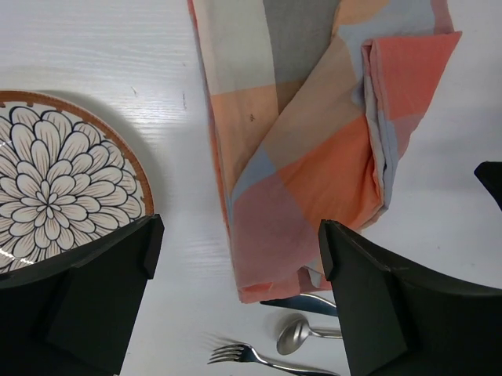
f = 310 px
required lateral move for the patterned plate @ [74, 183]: left
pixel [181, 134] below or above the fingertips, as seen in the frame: above
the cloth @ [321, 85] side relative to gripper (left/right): right
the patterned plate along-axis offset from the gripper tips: 10 centimeters
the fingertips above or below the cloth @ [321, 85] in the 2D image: below
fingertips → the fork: 29 centimeters
